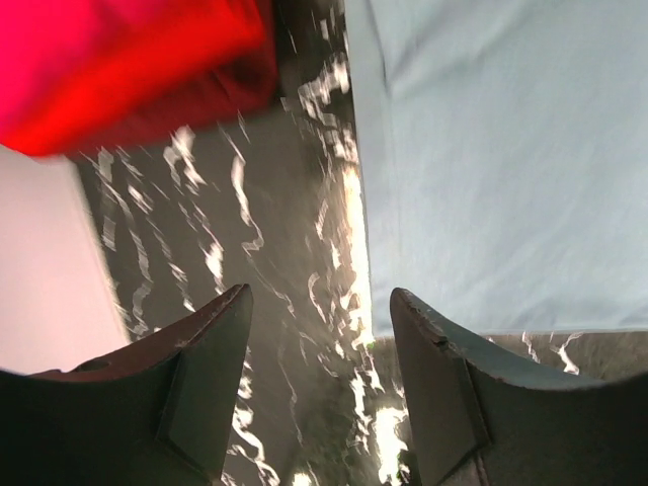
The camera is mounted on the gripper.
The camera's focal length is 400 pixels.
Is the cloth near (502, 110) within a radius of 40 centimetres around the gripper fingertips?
yes
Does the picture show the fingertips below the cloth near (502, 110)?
yes
